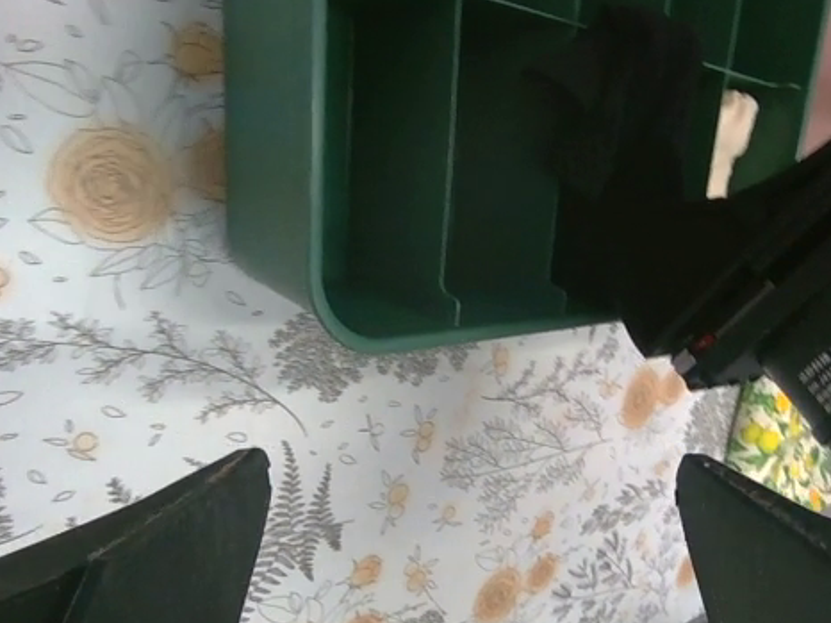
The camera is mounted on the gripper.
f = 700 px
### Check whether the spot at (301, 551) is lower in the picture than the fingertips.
yes

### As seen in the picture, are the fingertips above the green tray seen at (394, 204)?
no

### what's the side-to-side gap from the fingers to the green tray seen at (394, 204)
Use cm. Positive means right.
-3.1

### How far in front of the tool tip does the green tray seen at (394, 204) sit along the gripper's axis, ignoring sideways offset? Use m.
0.139

